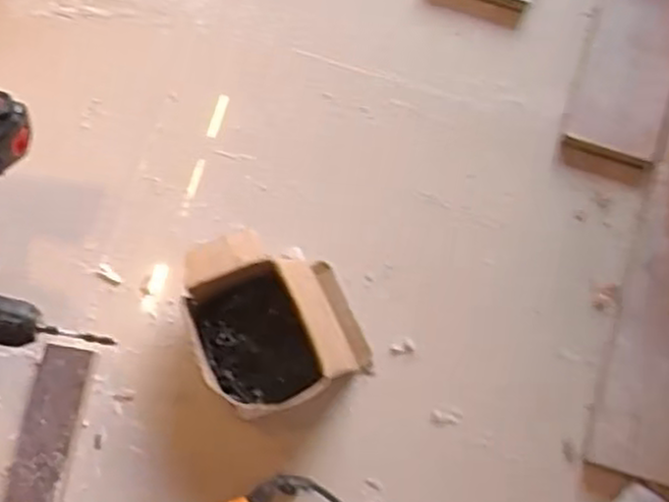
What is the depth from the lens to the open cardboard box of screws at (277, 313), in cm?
75.5
